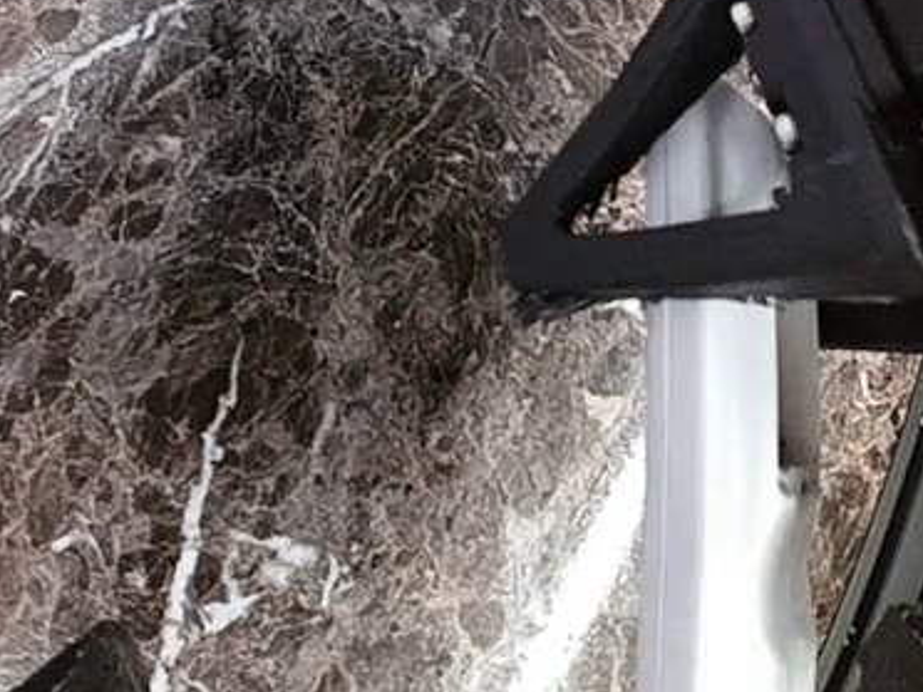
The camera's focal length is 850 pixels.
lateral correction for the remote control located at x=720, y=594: right by 36 mm
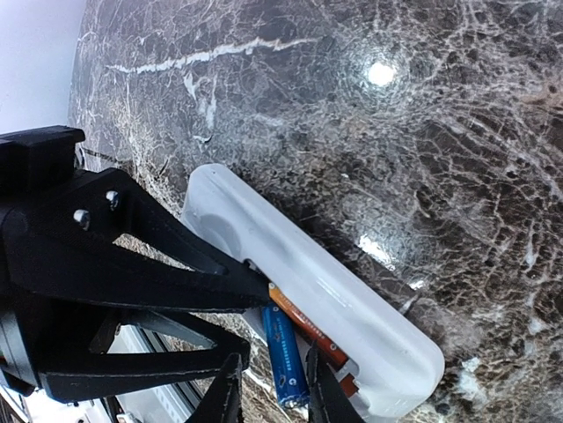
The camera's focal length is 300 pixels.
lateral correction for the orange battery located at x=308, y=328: right by 11 mm
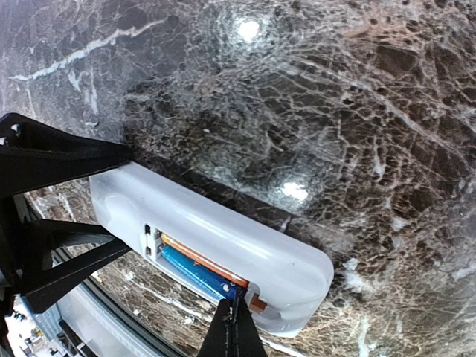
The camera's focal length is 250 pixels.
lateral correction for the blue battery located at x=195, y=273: left by 16 mm
